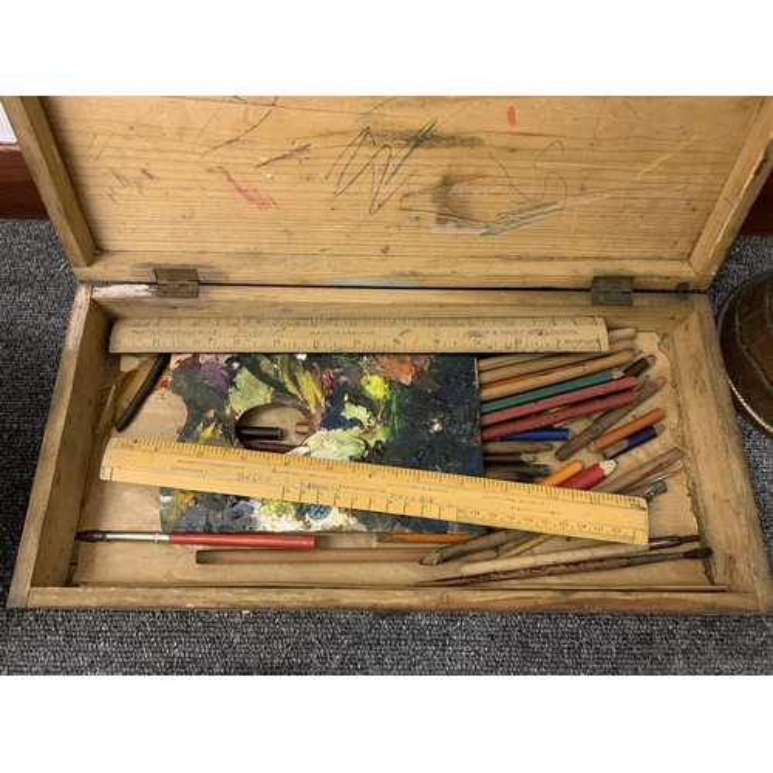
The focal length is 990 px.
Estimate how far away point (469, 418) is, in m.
0.592
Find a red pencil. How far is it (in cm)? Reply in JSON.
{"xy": [558, 416], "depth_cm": 60.2}
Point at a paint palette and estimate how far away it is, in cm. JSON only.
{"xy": [334, 422], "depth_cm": 58.7}
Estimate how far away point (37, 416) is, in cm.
66.7
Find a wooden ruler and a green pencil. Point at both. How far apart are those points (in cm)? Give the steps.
Wooden ruler: pixel (379, 490), depth ≈ 55.5 cm
Green pencil: pixel (551, 391), depth ≈ 60.2 cm
Difference across the image ≈ 11.8 cm
Depth difference = 60.2 - 55.5 = 4.7 cm
Total distance = sqrt(difference across the image^2 + depth difference^2) = sqrt(11.8^2 + 4.7^2) = 12.7 cm
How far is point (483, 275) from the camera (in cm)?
59.4
